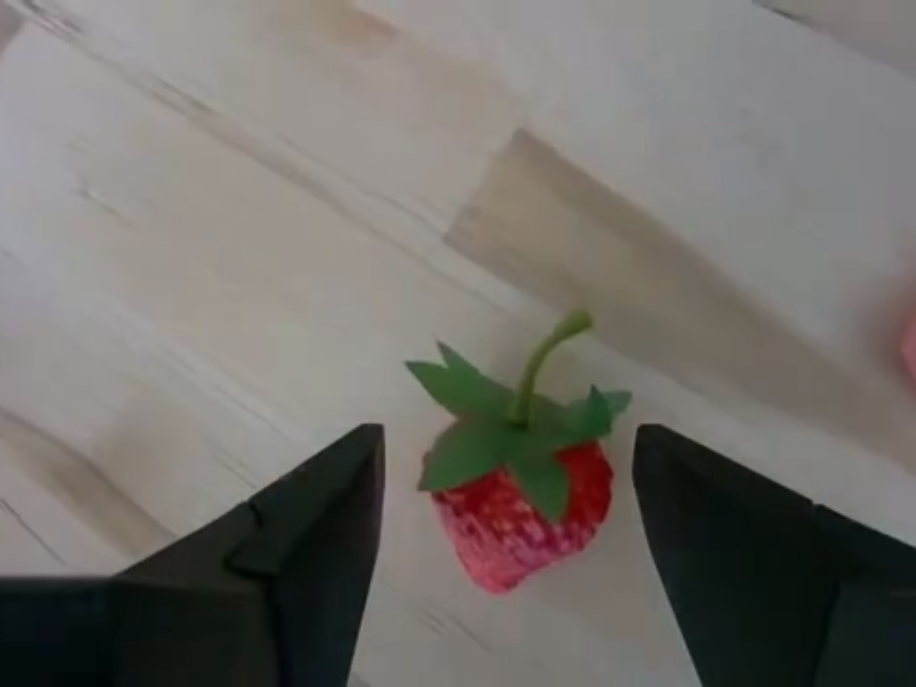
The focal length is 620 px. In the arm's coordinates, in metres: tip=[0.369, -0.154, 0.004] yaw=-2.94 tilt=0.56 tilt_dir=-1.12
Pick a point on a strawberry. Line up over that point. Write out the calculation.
Strawberry: at (520, 474)
Where the gripper would land: (523, 456)
Offset right in the picture ≈ -0.001 m
Offset up in the picture ≈ -0.003 m
Picture right, in the arm's axes = (cos(yaw), sin(yaw)) = (cos(-2.94), sin(-2.94)) = (-0.980, -0.200)
Picture up, in the arm's axes = (-sin(yaw), cos(yaw)) = (0.200, -0.980)
Move = offset right × picture right + offset up × picture up = -0.001 × (-0.980, -0.200) + (-0.003) × (0.200, -0.980) = (0.000, 0.003) m
Target = tip + move = (0.369, -0.154) + (0.000, 0.003) = (0.369, -0.151) m
Distance to move = √(0.000² + 0.003²) = 0.003 m
Lined up already (within 0.02 m)? 0.003 < 0.02, so yes
